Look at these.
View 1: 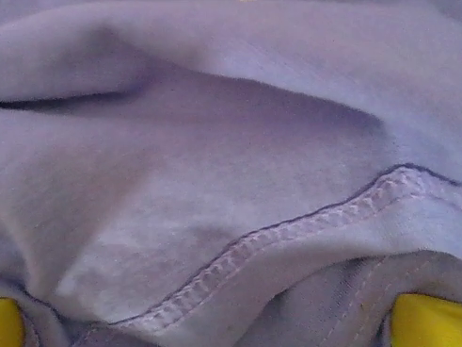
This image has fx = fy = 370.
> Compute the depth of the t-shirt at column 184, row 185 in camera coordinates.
Roughly 7.9 cm
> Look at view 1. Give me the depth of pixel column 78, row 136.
Roughly 7.9 cm
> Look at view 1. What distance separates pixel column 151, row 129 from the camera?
Roughly 8.2 cm
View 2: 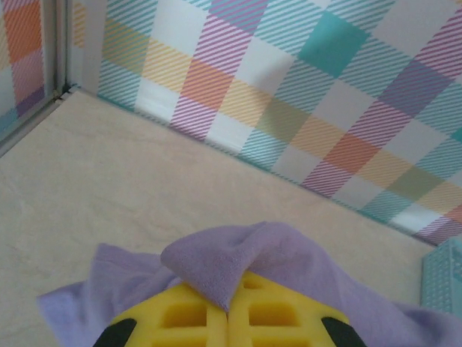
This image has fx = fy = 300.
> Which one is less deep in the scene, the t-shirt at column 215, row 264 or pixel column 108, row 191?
The t-shirt at column 215, row 264
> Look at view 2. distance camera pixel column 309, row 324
Roughly 6.1 cm
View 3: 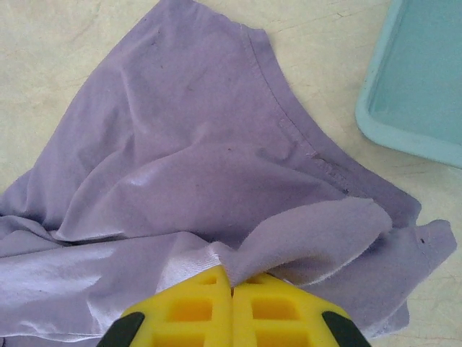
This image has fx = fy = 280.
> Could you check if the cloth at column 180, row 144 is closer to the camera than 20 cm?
No
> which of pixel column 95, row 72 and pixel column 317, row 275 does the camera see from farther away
Pixel column 95, row 72
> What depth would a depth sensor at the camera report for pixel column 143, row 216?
Roughly 26.1 cm
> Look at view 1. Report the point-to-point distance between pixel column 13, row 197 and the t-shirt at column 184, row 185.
Roughly 3.7 cm
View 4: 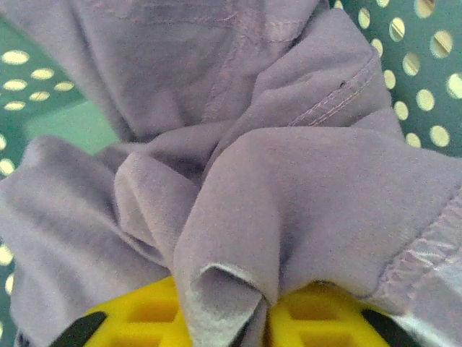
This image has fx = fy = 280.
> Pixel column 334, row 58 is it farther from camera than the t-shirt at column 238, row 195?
Yes
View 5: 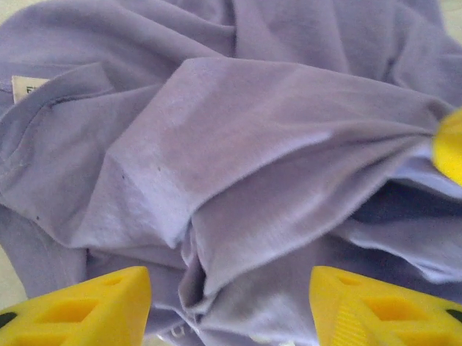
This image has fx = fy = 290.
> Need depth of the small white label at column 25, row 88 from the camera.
Roughly 14.9 cm
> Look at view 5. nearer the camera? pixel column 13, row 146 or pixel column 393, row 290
Pixel column 393, row 290
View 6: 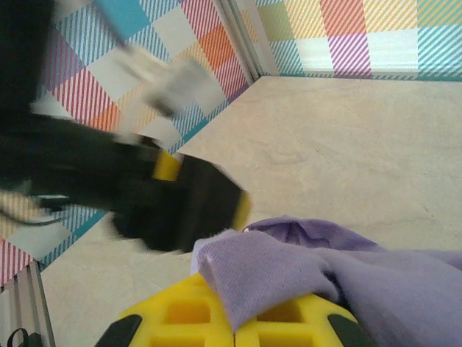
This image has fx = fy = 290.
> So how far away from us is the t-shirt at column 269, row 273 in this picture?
Roughly 7.4 cm
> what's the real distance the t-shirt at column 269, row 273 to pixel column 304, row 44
Roughly 68.6 cm
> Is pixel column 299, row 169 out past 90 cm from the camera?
No
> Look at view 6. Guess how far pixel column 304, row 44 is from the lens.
Roughly 66.0 cm
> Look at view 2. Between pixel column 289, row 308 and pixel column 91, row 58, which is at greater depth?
Pixel column 91, row 58
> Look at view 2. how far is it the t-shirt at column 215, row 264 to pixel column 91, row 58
Roughly 64.7 cm
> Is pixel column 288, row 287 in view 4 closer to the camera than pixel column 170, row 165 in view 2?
Yes
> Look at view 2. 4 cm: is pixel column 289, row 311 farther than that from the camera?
Yes
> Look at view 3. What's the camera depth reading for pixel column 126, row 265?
Roughly 25.7 cm
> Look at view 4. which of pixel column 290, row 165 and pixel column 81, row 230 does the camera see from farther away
Pixel column 81, row 230
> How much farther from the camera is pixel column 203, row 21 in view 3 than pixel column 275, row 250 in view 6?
19.0 cm
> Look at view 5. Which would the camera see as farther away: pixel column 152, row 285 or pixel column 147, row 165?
Pixel column 152, row 285
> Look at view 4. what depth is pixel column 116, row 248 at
Roughly 10.6 cm
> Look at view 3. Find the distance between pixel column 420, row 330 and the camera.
Roughly 20.5 cm
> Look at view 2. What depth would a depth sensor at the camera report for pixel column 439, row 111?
Roughly 55.5 cm
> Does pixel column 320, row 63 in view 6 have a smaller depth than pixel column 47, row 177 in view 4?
No
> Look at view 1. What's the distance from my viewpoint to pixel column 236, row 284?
Roughly 8.0 cm
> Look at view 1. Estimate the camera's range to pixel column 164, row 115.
Roughly 8.4 cm
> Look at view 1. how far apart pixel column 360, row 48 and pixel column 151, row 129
Roughly 4.6 cm
